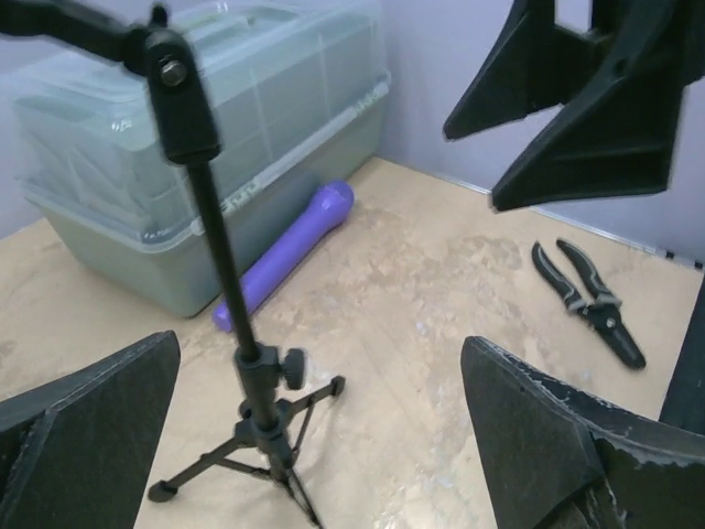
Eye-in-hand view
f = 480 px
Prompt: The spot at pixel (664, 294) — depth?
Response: ~19.4in

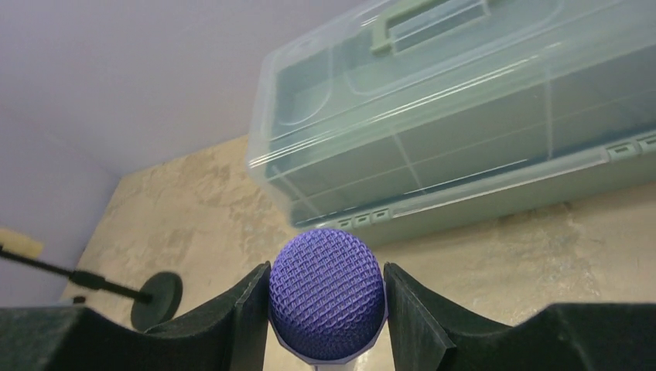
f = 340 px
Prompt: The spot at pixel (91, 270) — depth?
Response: ~29.9in

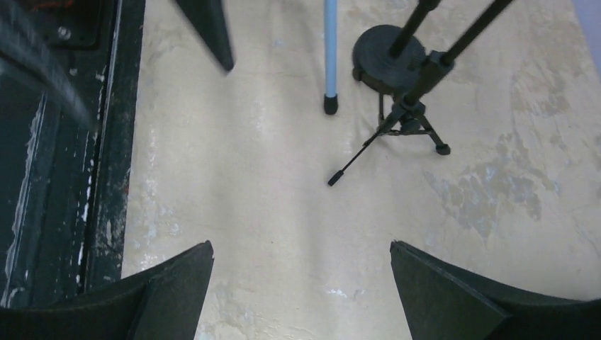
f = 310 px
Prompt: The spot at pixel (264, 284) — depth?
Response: ~13.5in

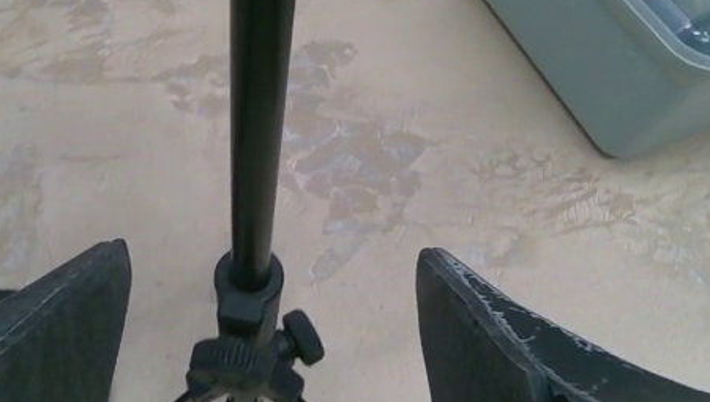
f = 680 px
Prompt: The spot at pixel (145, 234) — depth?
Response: ~14.3in

